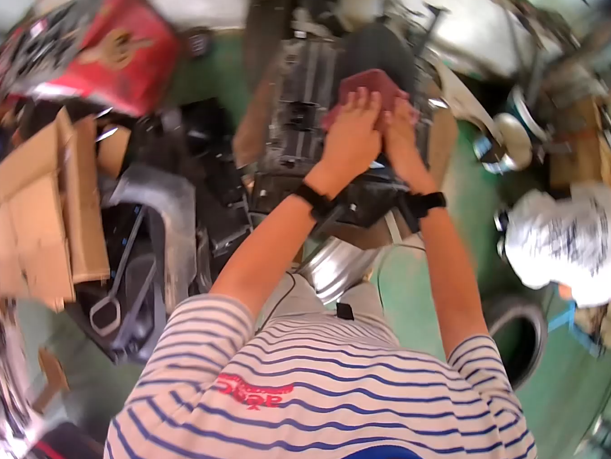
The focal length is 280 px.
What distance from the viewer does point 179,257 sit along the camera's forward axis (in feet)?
3.462

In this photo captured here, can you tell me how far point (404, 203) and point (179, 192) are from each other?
0.925 meters

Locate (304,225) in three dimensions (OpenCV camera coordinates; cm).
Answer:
(-0.1, -0.6, 38.2)

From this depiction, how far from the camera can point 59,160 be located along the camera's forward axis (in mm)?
840

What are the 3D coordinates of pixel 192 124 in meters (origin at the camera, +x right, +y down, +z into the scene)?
(-0.513, -0.506, 1.161)

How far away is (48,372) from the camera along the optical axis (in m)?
1.124

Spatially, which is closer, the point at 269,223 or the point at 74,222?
the point at 269,223

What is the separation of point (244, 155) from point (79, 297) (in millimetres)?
1184

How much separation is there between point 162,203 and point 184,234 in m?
0.166

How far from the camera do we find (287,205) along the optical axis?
377 mm

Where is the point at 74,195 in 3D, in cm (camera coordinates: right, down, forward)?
(-94.7, -17.0, 85.3)

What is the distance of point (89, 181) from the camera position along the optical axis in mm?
907

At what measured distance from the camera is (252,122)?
689 mm

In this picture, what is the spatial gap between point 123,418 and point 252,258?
24.9cm

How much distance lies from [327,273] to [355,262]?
0.116 metres

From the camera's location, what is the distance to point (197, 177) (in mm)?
1176

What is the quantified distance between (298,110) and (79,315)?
1.462m

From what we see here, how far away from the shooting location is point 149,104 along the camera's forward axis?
49.84 inches

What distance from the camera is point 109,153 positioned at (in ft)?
3.912
